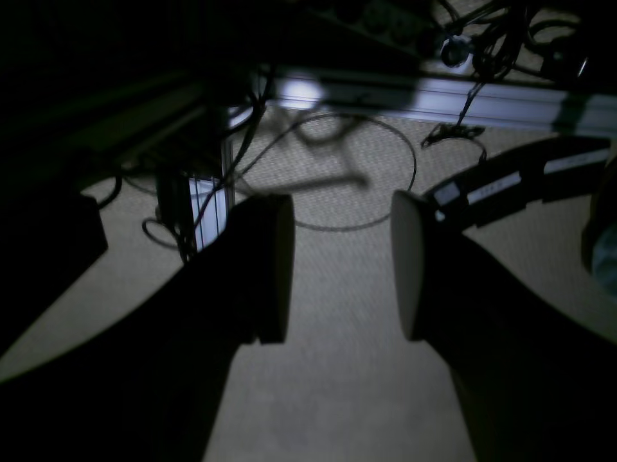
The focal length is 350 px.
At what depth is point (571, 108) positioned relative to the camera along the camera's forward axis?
411 mm

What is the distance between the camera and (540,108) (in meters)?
0.42

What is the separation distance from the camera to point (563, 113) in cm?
41.4

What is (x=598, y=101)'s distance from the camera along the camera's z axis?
1.321 ft

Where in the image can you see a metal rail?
(504,106)

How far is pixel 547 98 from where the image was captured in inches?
16.17
